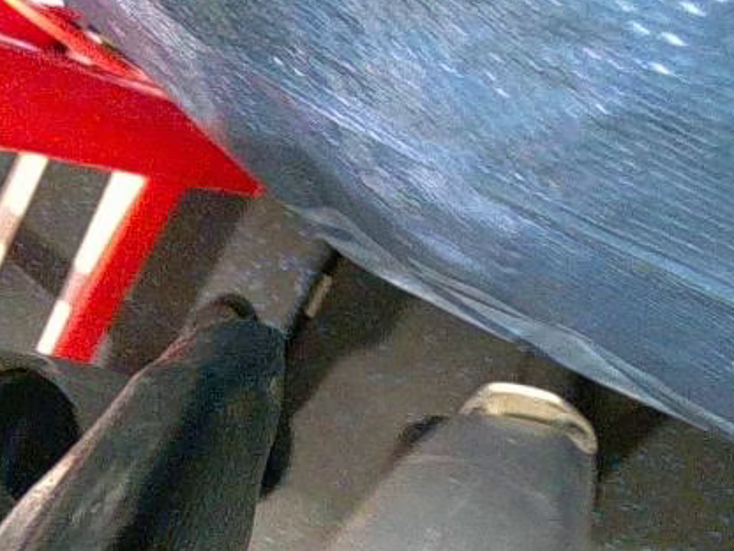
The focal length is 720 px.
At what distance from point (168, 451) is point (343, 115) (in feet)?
0.359

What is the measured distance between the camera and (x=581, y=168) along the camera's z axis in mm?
112

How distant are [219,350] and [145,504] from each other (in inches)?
1.00

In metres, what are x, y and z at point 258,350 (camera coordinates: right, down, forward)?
(-0.013, 0.009, 0.090)

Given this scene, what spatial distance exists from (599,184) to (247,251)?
0.563 metres

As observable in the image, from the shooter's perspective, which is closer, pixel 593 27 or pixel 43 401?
pixel 593 27

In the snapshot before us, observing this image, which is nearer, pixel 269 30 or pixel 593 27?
pixel 593 27

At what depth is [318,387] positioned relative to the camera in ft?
2.142

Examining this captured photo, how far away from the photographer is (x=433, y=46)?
0.107 m

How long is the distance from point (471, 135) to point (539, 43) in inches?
1.43

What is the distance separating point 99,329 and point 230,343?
2.169ft

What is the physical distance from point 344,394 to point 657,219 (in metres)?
0.547

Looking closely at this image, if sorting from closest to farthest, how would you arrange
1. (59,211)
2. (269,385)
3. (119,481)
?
1. (119,481)
2. (269,385)
3. (59,211)

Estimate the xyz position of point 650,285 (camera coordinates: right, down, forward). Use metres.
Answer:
(0.061, 0.002, 0.149)

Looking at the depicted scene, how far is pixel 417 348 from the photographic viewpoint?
2.023ft

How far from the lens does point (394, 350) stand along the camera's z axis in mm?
625

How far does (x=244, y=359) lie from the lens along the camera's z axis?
3.36 inches

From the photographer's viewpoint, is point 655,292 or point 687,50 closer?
point 687,50

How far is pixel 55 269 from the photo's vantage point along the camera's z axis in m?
0.753

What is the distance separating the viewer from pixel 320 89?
15.7 centimetres

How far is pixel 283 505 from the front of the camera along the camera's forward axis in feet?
2.213

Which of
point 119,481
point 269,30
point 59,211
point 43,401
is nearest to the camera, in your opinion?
point 119,481

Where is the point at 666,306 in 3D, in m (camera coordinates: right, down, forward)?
(0.066, 0.007, 0.153)
